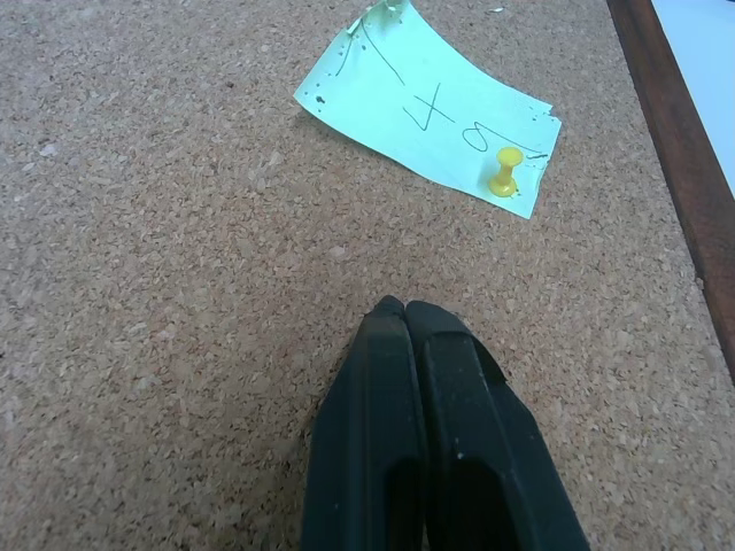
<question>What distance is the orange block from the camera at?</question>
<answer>not found</answer>
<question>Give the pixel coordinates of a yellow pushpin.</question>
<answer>(505, 173)</answer>
